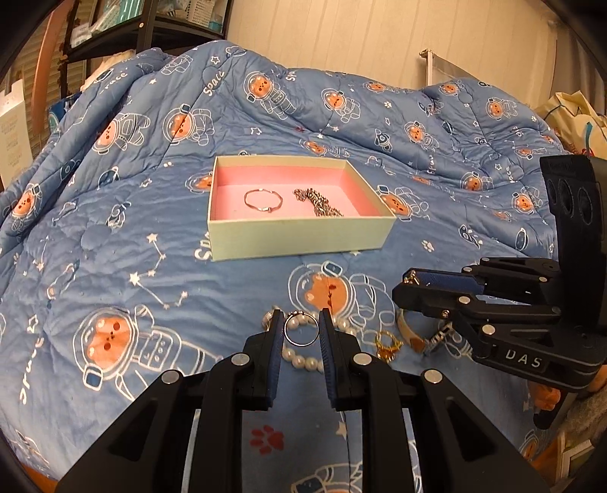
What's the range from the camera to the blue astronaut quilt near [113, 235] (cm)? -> Roughly 20.8 centimeters from the viewpoint.
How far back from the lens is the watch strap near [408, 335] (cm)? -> Depth: 18.4 centimeters.
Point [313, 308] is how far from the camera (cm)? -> 20.1 centimeters or so.
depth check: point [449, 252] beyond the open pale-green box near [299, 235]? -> yes
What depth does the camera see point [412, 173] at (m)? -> Depth: 0.534 meters.
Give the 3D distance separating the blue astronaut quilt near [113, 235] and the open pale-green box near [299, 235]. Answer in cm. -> It comes to 22.2 centimeters.
